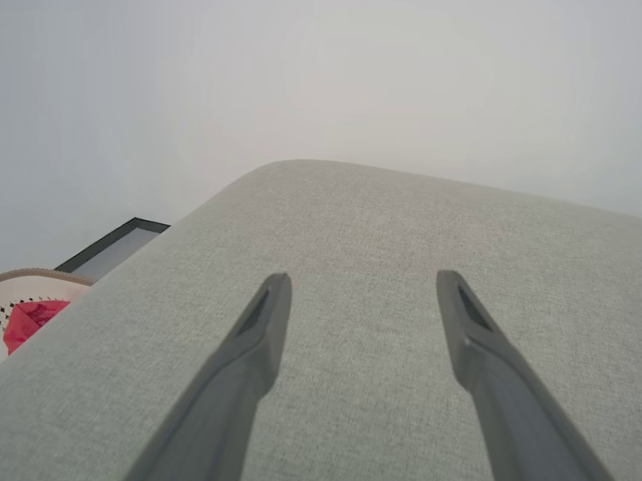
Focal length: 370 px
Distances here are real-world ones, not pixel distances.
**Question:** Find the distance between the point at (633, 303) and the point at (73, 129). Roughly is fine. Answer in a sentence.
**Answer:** The point at (73, 129) lies at a distance from the point at (633, 303) of about 100 cm.

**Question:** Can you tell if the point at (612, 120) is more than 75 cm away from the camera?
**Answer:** No.

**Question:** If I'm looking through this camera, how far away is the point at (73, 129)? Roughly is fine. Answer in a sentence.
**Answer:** Looking through the camera, the point at (73, 129) is about 83 cm away.

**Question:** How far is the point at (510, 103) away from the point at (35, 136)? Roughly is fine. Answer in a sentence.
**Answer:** The point at (510, 103) and the point at (35, 136) sit about 87 cm from each other.

